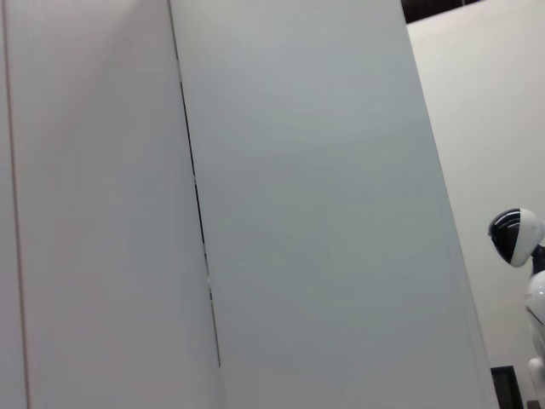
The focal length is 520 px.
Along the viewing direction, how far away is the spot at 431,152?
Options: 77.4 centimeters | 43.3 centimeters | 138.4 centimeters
77.4 centimeters
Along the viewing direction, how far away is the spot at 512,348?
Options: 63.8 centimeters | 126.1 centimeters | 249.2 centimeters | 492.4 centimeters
249.2 centimeters
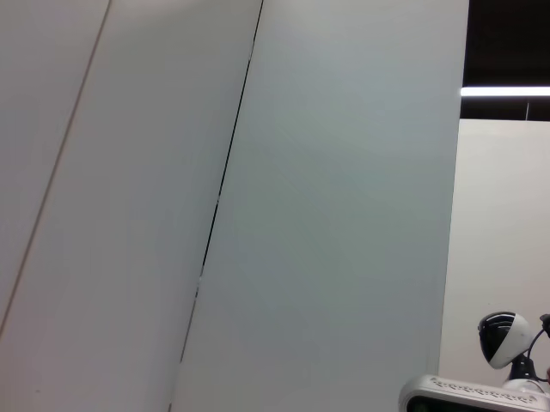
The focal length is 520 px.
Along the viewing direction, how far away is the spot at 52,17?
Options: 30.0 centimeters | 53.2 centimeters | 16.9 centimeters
53.2 centimeters
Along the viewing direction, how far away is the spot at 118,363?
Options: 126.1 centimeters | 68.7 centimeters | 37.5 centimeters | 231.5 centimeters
68.7 centimeters
